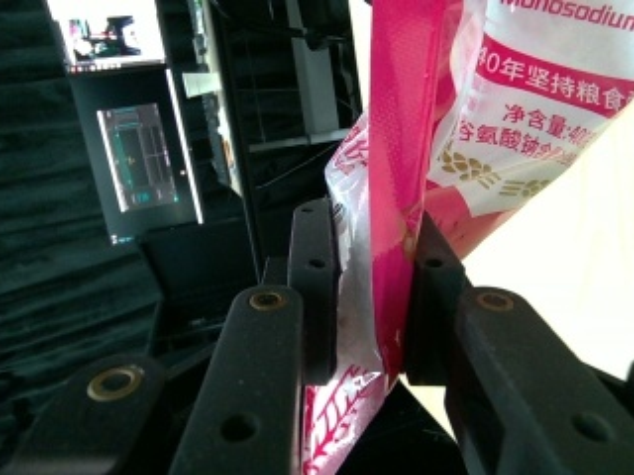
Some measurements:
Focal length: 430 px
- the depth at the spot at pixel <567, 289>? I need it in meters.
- 0.299 meters
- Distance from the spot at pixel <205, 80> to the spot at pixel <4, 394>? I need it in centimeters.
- 174.9 centimeters
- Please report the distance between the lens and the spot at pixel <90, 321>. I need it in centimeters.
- 199.1 centimeters
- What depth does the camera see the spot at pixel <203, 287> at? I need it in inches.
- 74.8 inches
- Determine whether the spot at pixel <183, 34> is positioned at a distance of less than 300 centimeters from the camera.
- yes
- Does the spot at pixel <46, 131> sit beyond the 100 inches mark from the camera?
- no
